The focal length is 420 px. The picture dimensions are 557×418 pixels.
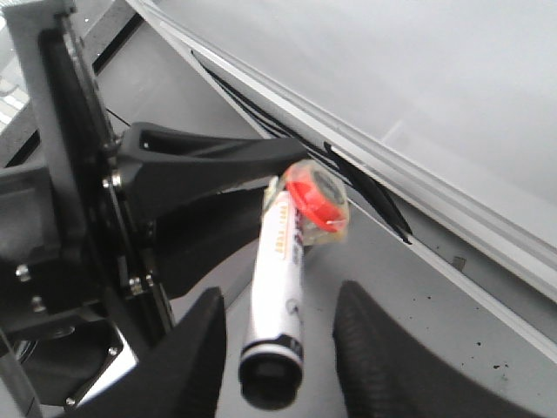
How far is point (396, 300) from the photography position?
1084 millimetres

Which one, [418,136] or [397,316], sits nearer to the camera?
[418,136]

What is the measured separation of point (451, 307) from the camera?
1003mm

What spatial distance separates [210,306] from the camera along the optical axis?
0.320ft

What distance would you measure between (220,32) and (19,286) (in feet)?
1.034

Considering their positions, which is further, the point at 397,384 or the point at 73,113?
the point at 73,113

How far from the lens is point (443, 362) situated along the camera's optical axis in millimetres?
76

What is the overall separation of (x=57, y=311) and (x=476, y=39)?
15.9cm

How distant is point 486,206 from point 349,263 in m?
0.998

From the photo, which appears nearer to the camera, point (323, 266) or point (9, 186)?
point (9, 186)

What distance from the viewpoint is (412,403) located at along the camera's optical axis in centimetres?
6.2

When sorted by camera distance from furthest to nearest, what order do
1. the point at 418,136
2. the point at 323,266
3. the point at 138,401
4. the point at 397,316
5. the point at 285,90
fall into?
the point at 323,266
the point at 397,316
the point at 285,90
the point at 418,136
the point at 138,401

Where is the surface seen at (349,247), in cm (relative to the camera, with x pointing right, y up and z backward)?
(19.5, -13.9, -123.0)

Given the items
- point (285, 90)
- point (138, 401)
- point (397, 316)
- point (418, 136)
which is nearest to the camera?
point (138, 401)

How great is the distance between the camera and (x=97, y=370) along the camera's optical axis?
1.506ft

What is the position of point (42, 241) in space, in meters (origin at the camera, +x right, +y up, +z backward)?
(-0.077, -0.013, -0.137)

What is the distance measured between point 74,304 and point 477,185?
190 mm

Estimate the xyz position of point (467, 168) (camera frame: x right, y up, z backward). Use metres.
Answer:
(0.091, 0.015, -0.211)

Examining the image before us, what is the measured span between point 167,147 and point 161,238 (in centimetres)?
3.7

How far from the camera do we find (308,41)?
23.1 centimetres

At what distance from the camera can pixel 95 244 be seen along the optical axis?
144 millimetres

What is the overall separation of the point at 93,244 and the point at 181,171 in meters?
0.038

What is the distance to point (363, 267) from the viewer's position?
3.865ft
